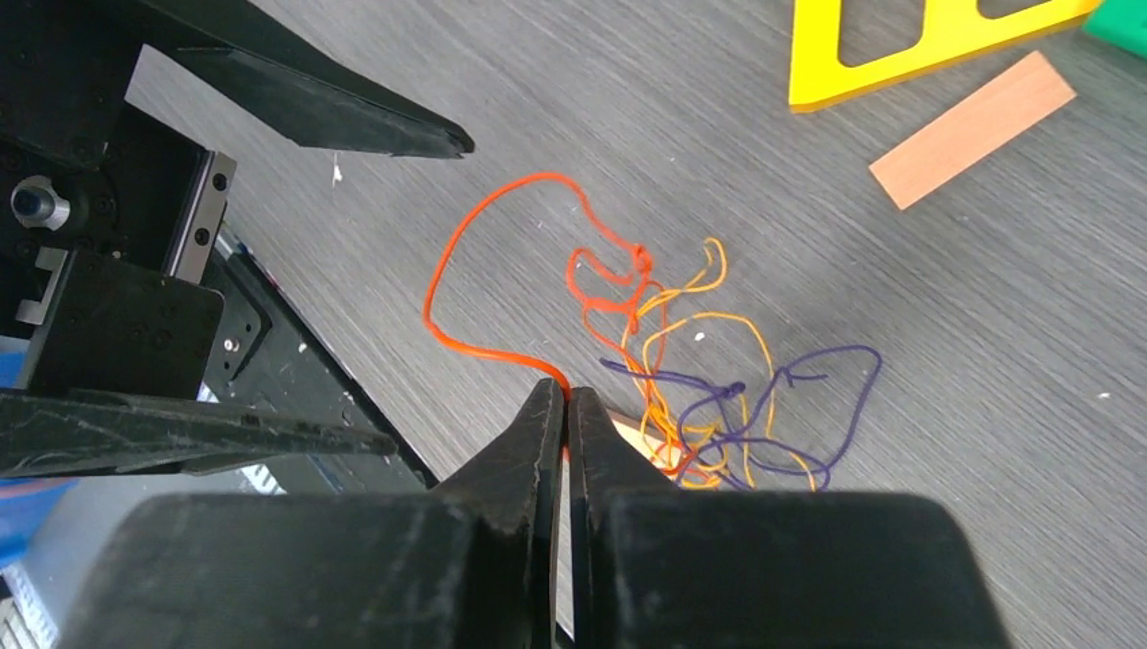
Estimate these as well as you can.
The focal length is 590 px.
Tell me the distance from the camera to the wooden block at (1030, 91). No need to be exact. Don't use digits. Twenty-four centimetres.
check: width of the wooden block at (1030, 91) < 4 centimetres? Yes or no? Yes.
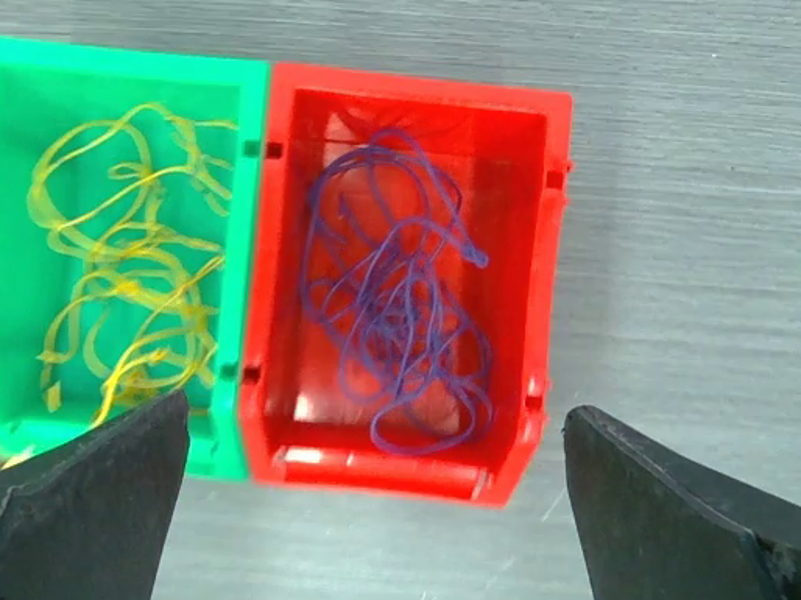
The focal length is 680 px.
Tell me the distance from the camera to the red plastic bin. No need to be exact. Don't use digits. Twenty-nine centimetres.
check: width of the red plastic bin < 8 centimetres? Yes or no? No.
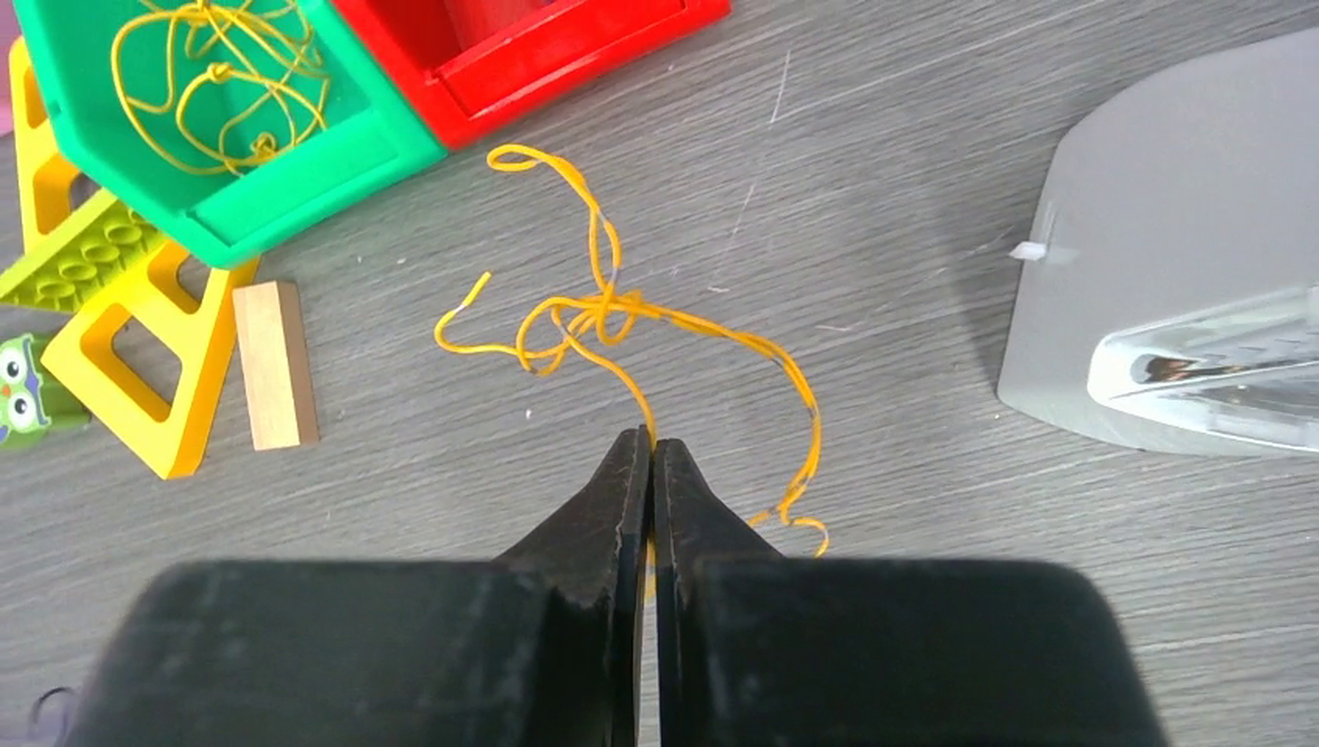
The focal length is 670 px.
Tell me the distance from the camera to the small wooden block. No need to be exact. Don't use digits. Thirty centimetres.
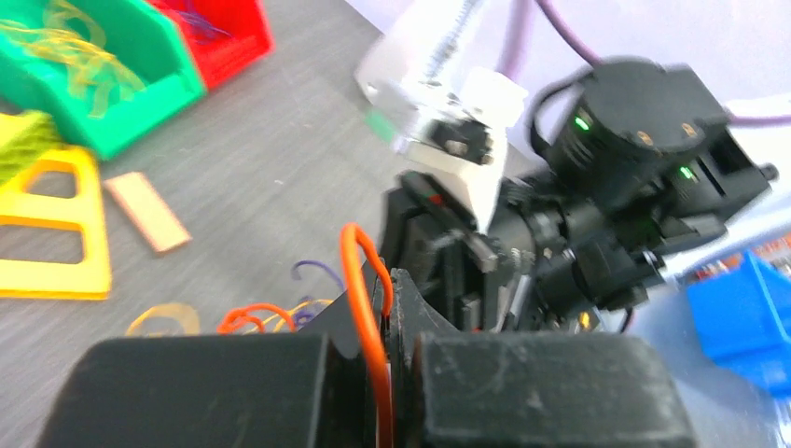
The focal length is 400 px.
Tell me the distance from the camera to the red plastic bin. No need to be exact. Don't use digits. Forty-one centimetres.
